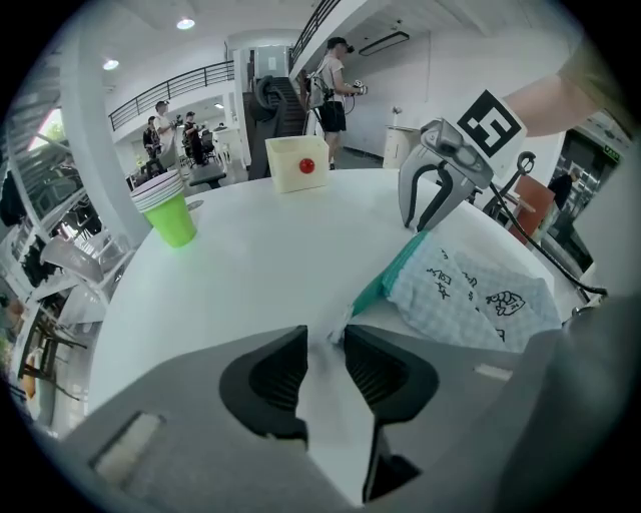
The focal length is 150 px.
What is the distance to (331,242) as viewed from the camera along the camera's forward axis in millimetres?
191

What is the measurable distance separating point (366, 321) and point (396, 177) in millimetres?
462

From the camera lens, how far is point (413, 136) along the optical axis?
5.951 feet

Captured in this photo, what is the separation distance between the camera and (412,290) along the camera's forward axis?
118mm

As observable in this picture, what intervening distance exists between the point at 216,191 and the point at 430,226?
468 mm

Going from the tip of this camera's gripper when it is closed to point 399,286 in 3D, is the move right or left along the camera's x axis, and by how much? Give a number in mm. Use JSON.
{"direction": "right", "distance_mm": 59}

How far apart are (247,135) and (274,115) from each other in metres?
2.220

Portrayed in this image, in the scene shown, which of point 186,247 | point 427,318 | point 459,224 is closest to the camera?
point 427,318

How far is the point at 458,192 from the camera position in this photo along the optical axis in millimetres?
151

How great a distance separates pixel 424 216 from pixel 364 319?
0.169m

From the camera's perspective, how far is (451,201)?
16.0 centimetres

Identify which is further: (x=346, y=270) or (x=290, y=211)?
(x=290, y=211)

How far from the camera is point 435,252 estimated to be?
14.5 cm

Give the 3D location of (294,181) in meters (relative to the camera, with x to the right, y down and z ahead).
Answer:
(-0.057, -0.145, 0.295)

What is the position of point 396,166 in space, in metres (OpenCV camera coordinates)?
(1.230, -1.421, 2.182)

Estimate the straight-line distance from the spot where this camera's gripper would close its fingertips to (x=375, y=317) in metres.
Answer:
0.037

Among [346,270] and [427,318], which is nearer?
[427,318]

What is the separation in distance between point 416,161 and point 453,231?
0.147 m

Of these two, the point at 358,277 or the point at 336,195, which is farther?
the point at 336,195

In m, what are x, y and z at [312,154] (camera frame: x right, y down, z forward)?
(-0.019, -0.197, 0.276)

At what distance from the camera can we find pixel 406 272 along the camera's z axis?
0.130 meters

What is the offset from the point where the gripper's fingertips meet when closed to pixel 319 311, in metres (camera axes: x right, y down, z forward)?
(-0.010, -0.001, 0.016)

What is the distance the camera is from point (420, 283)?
12.1cm

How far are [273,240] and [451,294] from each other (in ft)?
0.676

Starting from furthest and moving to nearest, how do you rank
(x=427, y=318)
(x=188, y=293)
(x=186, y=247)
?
(x=186, y=247), (x=188, y=293), (x=427, y=318)

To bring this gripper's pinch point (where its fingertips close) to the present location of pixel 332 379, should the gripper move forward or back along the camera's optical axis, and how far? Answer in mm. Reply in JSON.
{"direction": "back", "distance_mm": 24}

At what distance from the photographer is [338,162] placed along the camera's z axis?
263.6 cm
